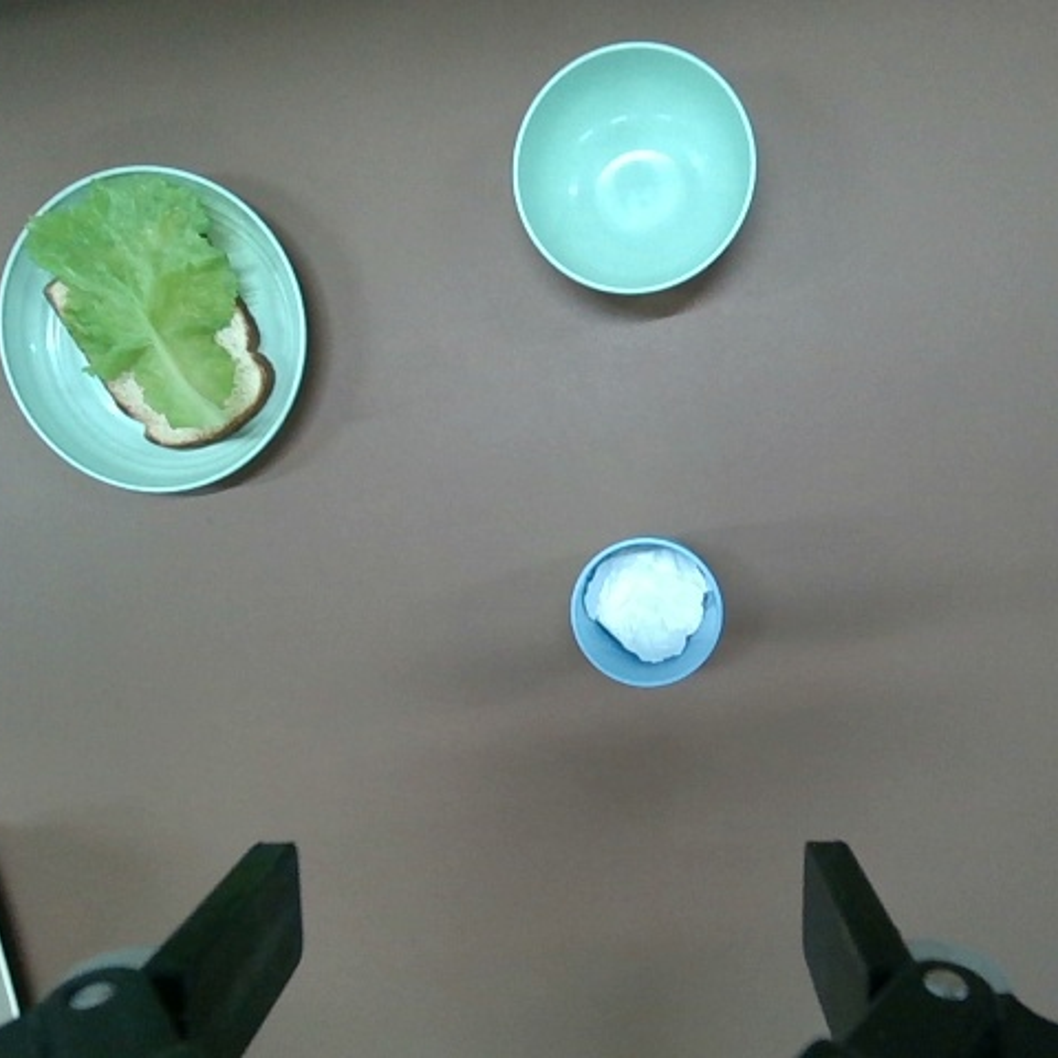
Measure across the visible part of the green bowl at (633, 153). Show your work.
Physical span ≈ 13.6 cm
Edges: (514, 168), (754, 168)
Apparent span = 754 − 514 = 240 px
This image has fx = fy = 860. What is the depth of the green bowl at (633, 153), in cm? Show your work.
Depth = focal length × physical span ÷ apparent span = 860 × 13.6 ÷ 240 = 48.7 cm
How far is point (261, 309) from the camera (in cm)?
53.9
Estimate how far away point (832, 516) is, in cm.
53.2
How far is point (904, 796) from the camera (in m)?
0.548
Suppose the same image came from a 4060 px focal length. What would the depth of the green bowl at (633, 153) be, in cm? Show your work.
Depth = focal length × physical span ÷ apparent span = 4060 × 13.6 ÷ 240 = 230.1 cm
